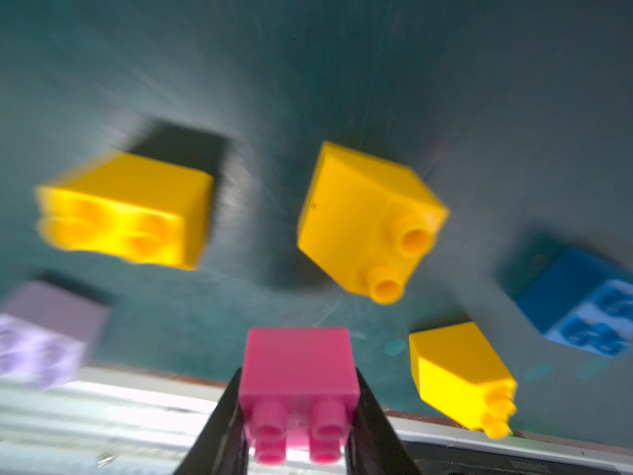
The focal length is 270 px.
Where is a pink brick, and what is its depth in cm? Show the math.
Position in the image: (298, 384)
Endpoints: (239, 396), (358, 396)
Apparent size = 358 − 239 = 119 px
Physical size ≈ 3.3 cm
Depth = focal length × physical size / apparent size = 270 × 3.3 / 119 = 7.5 cm
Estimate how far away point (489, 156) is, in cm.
9.0
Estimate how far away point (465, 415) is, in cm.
12.0
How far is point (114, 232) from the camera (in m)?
0.071
